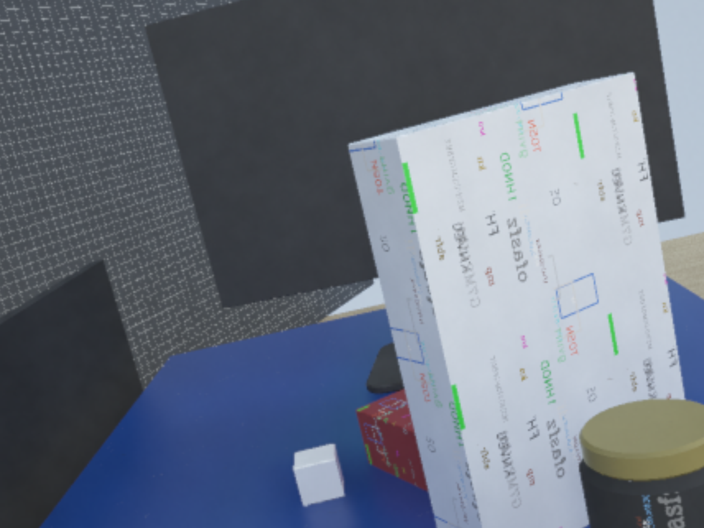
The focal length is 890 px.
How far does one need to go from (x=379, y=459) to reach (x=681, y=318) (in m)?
0.43

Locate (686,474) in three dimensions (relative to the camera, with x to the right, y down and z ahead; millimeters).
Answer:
(163, 102, 425)

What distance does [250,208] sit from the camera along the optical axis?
41.66 inches

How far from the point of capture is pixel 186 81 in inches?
40.83

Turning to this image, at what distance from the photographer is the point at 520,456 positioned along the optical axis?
1.922 ft

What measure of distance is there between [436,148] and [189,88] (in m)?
0.57

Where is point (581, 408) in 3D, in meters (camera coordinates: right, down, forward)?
(0.160, 0.101, 0.612)

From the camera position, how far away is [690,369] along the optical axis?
859 mm

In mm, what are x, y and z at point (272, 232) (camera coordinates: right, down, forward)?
(-95, -37, 1061)

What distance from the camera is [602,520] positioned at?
0.45 meters

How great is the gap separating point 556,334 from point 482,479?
0.11 metres

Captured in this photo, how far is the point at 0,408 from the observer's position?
965mm

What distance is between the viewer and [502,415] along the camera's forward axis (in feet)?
1.89

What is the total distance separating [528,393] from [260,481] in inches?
13.58

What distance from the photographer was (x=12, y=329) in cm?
103.7

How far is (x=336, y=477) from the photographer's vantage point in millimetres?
757

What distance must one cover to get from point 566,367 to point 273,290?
53.2cm
